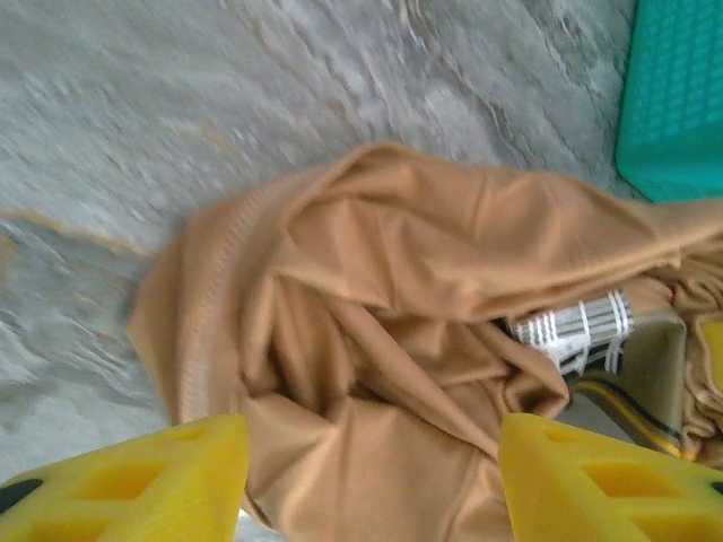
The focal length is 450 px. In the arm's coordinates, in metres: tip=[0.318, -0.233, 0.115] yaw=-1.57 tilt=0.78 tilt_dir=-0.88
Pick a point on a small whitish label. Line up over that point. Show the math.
Small whitish label: at (576, 330)
Going straight down, the gripper lands at: (248, 380)
Error right in the image ~ 0.129 m
Error up in the image ~ 0.011 m
Image right, in the arm's axes = (cos(yaw), sin(yaw)) = (cos(-1.57), sin(-1.57)) = (0.001, -1.000)
Image up, in the arm's axes = (-sin(yaw), cos(yaw)) = (1.000, 0.001)
Move = error right * image right + error up * image up = 0.129 * (0.001, -1.000) + 0.011 * (1.000, 0.001) = (0.011, -0.129) m
Target = tip + move = (0.318, -0.233) + (0.011, -0.129) = (0.329, -0.362) m
Distance to move = sqrt(0.011**2 + (-0.129)**2) = 0.129 m
Lined up before moving (within 0.02 m)? 0.129 >= 0.02, so no
